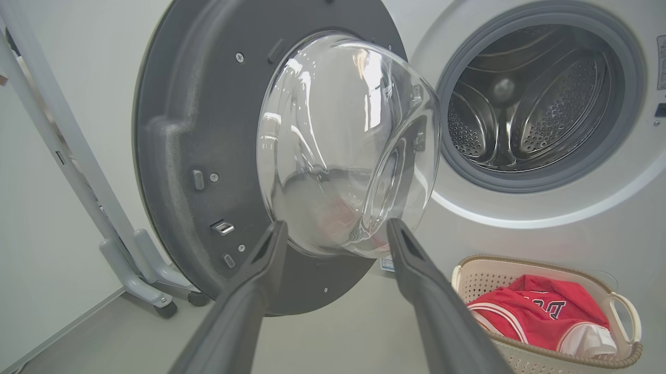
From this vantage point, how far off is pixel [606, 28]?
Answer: About 35.7 cm.
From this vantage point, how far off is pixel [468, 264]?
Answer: About 61.6 cm.
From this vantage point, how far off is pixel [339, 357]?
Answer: About 51.2 cm.
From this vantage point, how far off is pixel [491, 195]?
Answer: About 55.2 cm.
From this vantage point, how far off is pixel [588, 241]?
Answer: About 49.2 cm.
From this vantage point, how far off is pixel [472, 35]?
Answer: About 43.9 cm.
